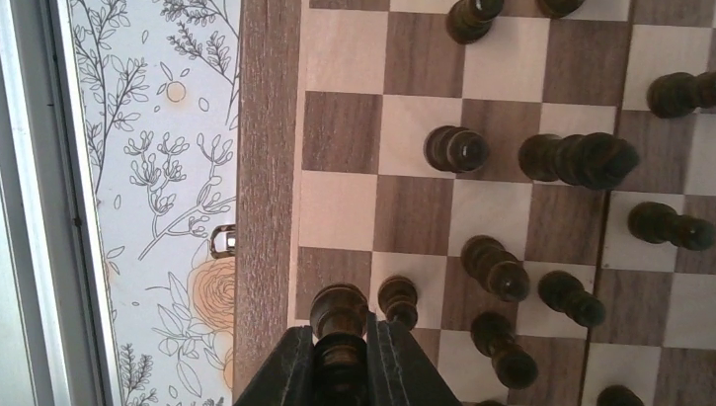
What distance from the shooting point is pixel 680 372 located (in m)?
0.177

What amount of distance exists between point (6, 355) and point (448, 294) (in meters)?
0.215

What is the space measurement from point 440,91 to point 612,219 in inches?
3.28

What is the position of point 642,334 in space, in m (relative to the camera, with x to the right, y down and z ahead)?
(0.114, 0.053, 0.174)

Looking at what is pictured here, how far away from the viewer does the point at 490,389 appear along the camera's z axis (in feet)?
0.583

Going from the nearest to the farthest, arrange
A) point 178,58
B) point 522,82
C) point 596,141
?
point 596,141
point 522,82
point 178,58

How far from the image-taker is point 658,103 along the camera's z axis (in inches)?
6.19

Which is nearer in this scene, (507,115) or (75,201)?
(507,115)

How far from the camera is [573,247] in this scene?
0.556 ft

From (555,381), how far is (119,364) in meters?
0.201

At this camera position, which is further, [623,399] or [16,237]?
[16,237]

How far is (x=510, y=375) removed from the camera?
0.143 meters

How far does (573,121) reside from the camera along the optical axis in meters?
0.163

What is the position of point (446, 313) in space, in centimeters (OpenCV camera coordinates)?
(3.6, 4.5, 17.4)

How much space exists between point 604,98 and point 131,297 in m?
0.222

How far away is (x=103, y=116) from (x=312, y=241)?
0.376 ft

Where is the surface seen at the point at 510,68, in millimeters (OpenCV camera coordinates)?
(57, -50, 161)

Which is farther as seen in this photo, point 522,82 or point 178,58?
point 178,58

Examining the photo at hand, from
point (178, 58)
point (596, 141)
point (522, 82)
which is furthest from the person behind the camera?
point (178, 58)

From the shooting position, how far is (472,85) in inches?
6.37

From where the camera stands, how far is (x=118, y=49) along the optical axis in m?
0.184

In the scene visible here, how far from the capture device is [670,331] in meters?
0.174

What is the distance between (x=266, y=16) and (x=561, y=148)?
0.115 m
